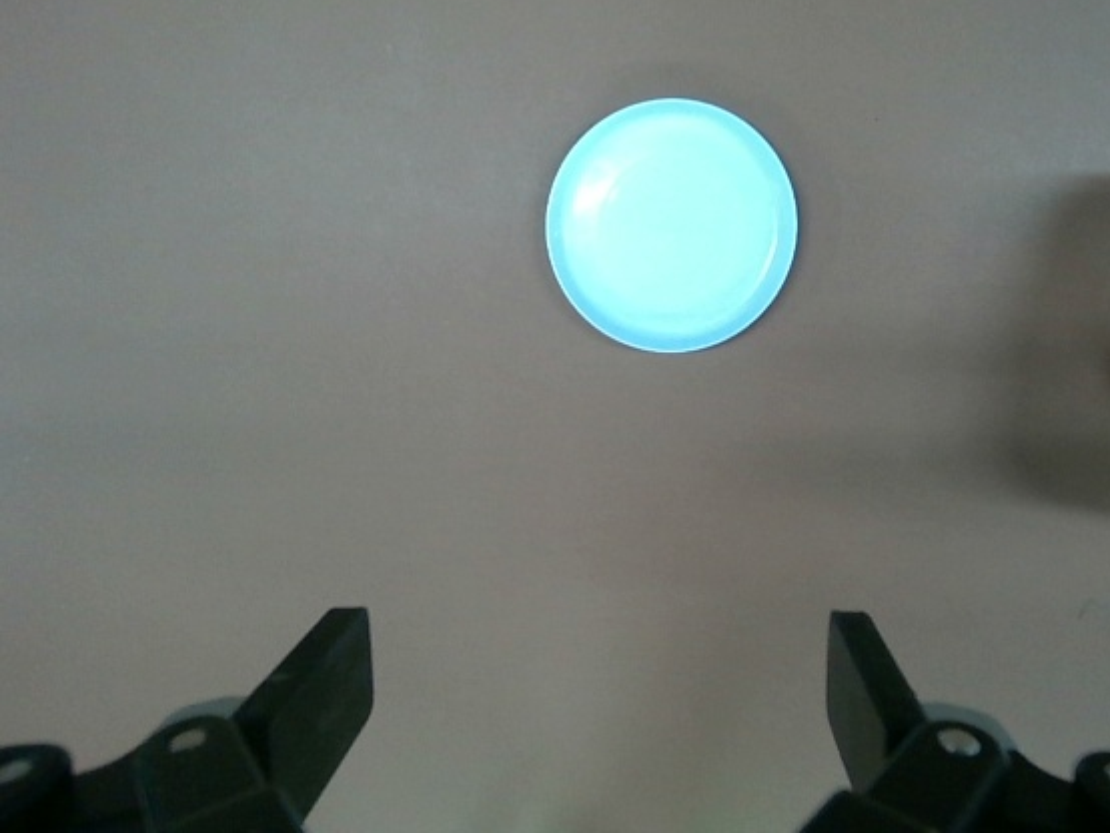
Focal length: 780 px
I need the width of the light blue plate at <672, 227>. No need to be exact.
I'd say 19 cm.
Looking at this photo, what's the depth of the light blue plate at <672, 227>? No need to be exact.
59 cm or so.
